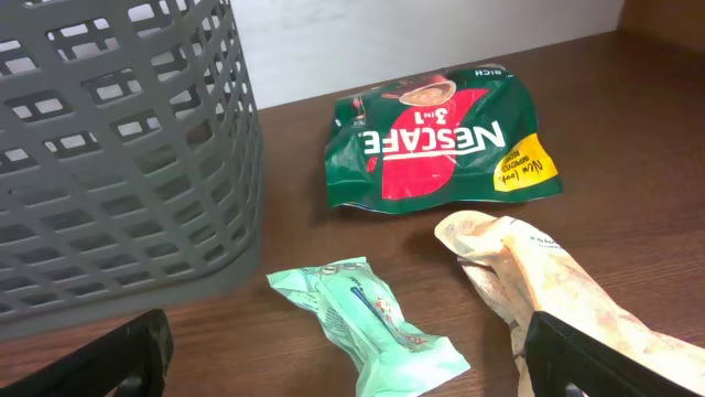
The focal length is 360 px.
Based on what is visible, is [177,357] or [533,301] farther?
[177,357]

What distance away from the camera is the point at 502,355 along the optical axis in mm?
232

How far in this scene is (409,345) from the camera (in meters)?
0.212

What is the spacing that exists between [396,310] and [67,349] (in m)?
0.274

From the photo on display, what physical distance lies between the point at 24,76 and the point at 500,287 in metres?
0.303

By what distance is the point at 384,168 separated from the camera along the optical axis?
323mm

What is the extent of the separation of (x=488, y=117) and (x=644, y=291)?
0.592ft

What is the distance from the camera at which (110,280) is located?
0.275 meters

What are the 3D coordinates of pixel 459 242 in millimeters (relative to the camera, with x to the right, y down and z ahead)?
(78, 32, 252)

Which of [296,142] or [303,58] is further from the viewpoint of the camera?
[303,58]

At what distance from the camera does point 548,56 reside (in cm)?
57.1

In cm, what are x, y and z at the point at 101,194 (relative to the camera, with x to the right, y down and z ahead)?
(-15.4, -0.2, 22.0)

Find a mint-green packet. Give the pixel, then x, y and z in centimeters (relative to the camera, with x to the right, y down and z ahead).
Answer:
(369, 320), at (1.2, 7.4, 21.4)

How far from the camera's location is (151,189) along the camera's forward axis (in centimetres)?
22.5

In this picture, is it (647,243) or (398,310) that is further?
(647,243)

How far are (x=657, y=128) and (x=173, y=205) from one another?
482mm

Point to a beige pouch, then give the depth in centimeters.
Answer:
[562,292], 21.8 centimeters

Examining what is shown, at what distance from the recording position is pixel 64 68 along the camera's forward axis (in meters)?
0.174

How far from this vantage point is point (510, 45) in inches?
23.58
